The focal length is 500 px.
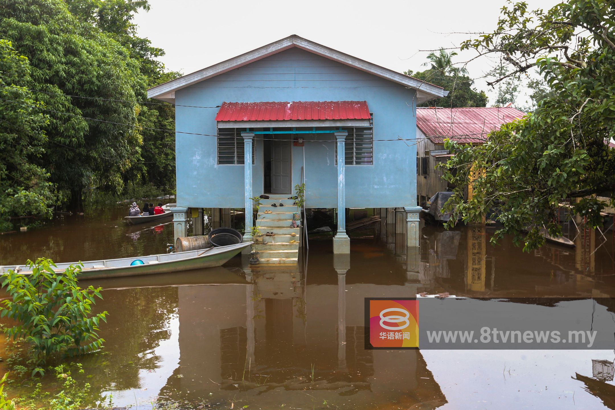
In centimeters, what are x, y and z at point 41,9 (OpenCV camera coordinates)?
(-1097, -807, 2045)

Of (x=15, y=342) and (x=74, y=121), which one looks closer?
(x=15, y=342)

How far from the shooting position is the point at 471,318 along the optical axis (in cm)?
875

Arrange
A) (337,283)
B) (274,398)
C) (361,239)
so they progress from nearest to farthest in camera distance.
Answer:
(274,398) < (337,283) < (361,239)

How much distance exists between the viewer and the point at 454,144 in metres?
6.46

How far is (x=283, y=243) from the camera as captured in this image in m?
13.9

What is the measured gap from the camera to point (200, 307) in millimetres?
9711

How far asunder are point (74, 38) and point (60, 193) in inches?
259

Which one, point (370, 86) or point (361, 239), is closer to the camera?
point (370, 86)

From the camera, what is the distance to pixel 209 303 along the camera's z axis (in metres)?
9.92

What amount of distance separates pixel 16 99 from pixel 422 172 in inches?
700

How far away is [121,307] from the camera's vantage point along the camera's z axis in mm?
9773

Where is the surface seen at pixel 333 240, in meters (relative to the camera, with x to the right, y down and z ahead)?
(0.81, 1.13, 15.64)

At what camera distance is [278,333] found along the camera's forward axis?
8195 mm

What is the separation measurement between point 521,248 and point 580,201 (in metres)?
10.0

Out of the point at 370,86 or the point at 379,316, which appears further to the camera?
the point at 370,86

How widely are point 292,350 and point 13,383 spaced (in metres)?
3.66

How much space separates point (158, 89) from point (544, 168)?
40.4 ft

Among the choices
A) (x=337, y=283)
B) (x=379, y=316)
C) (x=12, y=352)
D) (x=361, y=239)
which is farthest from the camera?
(x=361, y=239)

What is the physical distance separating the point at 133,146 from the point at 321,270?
62.7ft

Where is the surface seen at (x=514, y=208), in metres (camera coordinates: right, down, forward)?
(2.36, 0.04, 5.66)

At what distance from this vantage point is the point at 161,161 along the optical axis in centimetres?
3378

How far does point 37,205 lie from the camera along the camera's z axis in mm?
16703
